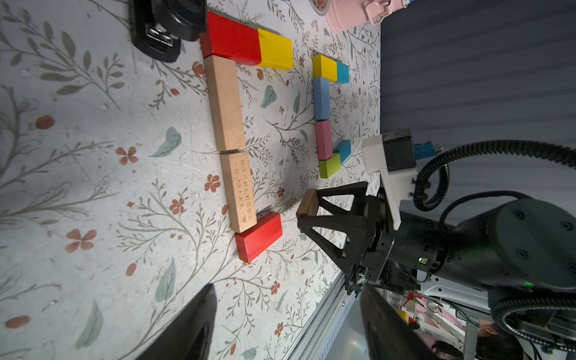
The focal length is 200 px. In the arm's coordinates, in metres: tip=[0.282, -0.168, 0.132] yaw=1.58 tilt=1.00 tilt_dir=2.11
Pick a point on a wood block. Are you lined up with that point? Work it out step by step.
Wood block: pixel (237, 178)
Going straight down, the gripper lands at: (173, 243)
Gap right in the picture: about 0.052 m
Gap up in the picture: about 0.050 m
Picture right, in the arm's axes = (cos(yaw), sin(yaw)) = (cos(1.58), sin(1.58)) = (-0.009, 1.000)
Picture up, in the arm's axes = (-sin(yaw), cos(yaw)) = (-1.000, -0.009)
Move = gap right * picture right + gap up * picture up = 0.052 * (-0.009, 1.000) + 0.050 * (-1.000, -0.009) = (-0.050, 0.052) m
Target = tip + move = (0.282, -0.168) + (-0.050, 0.052) = (0.232, -0.116) m
Distance to move = sqrt((-0.050)^2 + 0.052^2) = 0.072 m
Lined up (within 0.02 m)? 0.072 >= 0.02, so no
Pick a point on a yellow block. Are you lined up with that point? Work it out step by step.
Yellow block: pixel (274, 45)
Going straight down, the gripper lands at: (173, 243)
Gap right in the picture: about 0.101 m
Gap up in the picture: about 0.187 m
Picture right, in the arm's axes = (cos(yaw), sin(yaw)) = (cos(1.58), sin(1.58)) = (-0.009, 1.000)
Picture up, in the arm's axes = (-sin(yaw), cos(yaw)) = (-1.000, -0.009)
Move = gap right * picture right + gap up * picture up = 0.101 * (-0.009, 1.000) + 0.187 * (-1.000, -0.009) = (-0.188, 0.099) m
Target = tip + move = (0.282, -0.168) + (-0.188, 0.099) = (0.094, -0.069) m
Distance to move = sqrt((-0.188)^2 + 0.099^2) = 0.212 m
Lined up (within 0.02 m)? 0.212 >= 0.02, so no
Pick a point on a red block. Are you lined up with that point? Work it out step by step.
Red block: pixel (231, 40)
Going straight down, the gripper lands at: (173, 243)
Gap right in the picture: about 0.042 m
Gap up in the picture: about 0.165 m
Picture right, in the arm's axes = (cos(yaw), sin(yaw)) = (cos(1.58), sin(1.58)) = (-0.009, 1.000)
Picture up, in the arm's axes = (-sin(yaw), cos(yaw)) = (-1.000, -0.009)
Move = gap right * picture right + gap up * picture up = 0.042 * (-0.009, 1.000) + 0.165 * (-1.000, -0.009) = (-0.165, 0.041) m
Target = tip + move = (0.282, -0.168) + (-0.165, 0.041) = (0.117, -0.127) m
Distance to move = sqrt((-0.165)^2 + 0.041^2) = 0.170 m
Lined up (within 0.02 m)? 0.170 >= 0.02, so no
